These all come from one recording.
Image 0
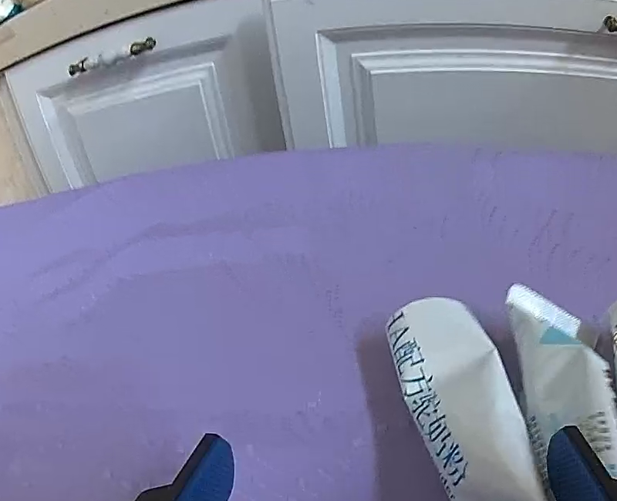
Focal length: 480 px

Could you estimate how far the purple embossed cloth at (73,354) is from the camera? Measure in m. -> Roughly 0.207 m from the viewpoint.
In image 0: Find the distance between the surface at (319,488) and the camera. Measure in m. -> It's roughly 0.137 m from the lens.
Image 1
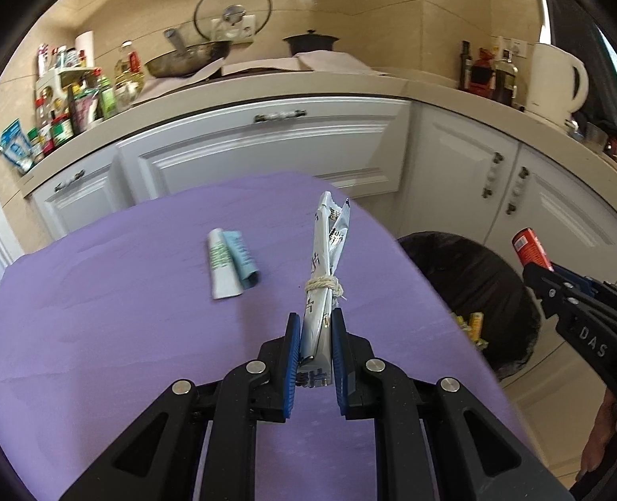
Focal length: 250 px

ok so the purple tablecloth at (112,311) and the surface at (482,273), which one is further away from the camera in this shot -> Probably the surface at (482,273).
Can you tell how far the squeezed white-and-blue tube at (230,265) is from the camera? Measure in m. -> I'd estimate 0.221 m.
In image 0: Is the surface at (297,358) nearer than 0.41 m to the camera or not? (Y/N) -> Y
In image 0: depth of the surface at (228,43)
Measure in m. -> Roughly 0.491 m.
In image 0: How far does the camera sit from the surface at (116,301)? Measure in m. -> I'd estimate 0.232 m.
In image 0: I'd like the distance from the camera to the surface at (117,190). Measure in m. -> 0.325 m from the camera.
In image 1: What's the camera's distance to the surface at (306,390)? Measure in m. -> Around 0.138 m.
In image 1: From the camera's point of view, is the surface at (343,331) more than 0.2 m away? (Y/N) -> N
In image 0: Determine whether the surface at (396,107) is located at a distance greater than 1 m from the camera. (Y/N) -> N
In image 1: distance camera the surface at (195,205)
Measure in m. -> Its depth is about 0.323 m.
